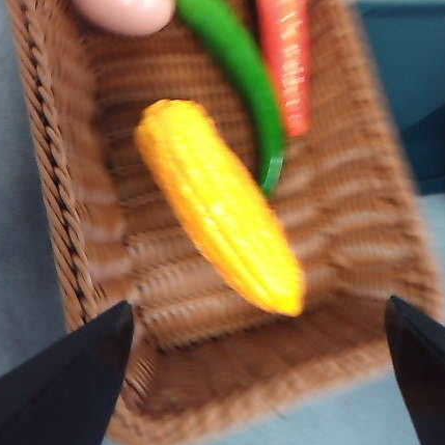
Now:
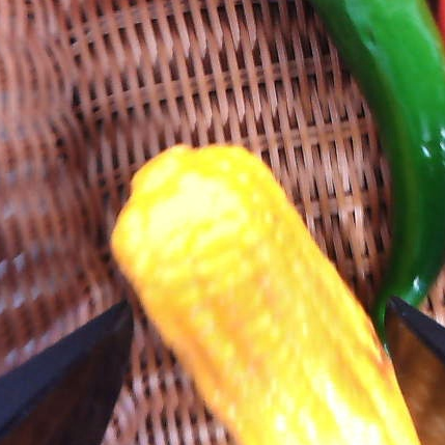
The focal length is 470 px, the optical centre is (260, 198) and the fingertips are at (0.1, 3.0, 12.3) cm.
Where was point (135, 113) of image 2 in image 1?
[128, 105]
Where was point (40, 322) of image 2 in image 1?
[89, 182]
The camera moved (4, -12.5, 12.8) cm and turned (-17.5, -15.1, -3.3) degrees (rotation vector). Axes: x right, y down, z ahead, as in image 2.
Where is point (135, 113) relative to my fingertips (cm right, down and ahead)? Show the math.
Same point in image 1: (128, 105)
Lens distortion: small
With the camera's turn undone = (128, 105) rotated by (17.5, 15.1, 3.3) degrees = (259, -57)
Shift in y = -57 - 113 = -170 px
Pixels from centre = -57 - 198 = -255 px
Depth = (focal length · move down - pixels from centre · move ahead) / shift = (470 · (-12.5) - (-255) · 12.8) / (-170) = (-5875 - (-3264)) / (-170) = -2611 / (-170) = 15.4 cm
Right of the camera = (x - centre x) · depth / focal length = (135 - 260) · 15.4 / 470 = -4.1 cm
Down from the camera = (y - centre y) · depth / focal length = (113 - 198) · 15.4 / 470 = -2.8 cm
Offset = (right, down, depth) - fingertips = (-4.1, -2.8, 15.4) - (0.1, 3.0, 12.3) = (-4.2, -5.8, 3.1) cm
Between the fingers? no
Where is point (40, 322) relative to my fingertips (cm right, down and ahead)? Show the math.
Same point in image 1: (89, 182)
Lens distortion: small
With the camera's turn undone = (89, 182) rotated by (17.5, 15.1, 3.3) degrees = (220, 30)
Shift in y = 30 - 322 = -292 px
Pixels from centre = 30 - 198 = -168 px
Depth = (focal length · move down - pixels from centre · move ahead) / shift = (470 · (-12.5) - (-168) · 12.8) / (-292) = (-5875 - (-2150.4)) / (-292) = -3724.6 / (-292) = 12.8 cm
Right of the camera = (x - centre x) · depth / focal length = (40 - 260) · 12.8 / 470 = -6.0 cm
Down from the camera = (y - centre y) · depth / focal length = (322 - 198) · 12.8 / 470 = 3.4 cm
Offset = (right, down, depth) - fingertips = (-6.0, 3.4, 12.8) - (0.1, 3.0, 12.3) = (-6.1, 0.4, 0.5) cm
Between the fingers? no
